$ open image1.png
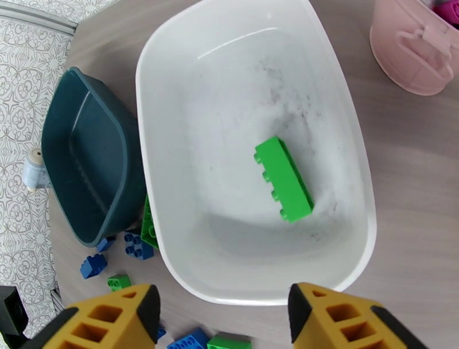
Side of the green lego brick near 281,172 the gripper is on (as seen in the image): left
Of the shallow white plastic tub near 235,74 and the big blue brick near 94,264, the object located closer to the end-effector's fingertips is the shallow white plastic tub.
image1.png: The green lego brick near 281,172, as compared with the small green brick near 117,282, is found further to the right in the image.
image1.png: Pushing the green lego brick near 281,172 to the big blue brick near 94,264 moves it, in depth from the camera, farther
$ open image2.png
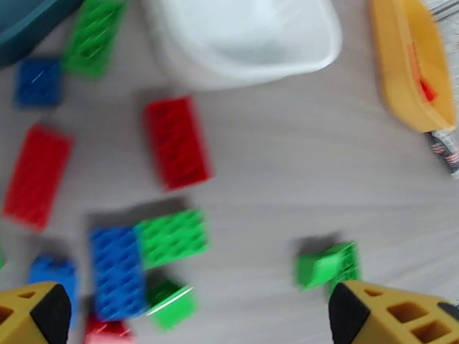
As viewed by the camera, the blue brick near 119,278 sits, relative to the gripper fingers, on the left.
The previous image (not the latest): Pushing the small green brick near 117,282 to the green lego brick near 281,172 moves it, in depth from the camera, closer
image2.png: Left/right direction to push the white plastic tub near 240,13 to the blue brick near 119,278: left.
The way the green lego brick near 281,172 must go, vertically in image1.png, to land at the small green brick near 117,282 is down.
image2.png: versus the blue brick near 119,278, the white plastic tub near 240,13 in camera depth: farther
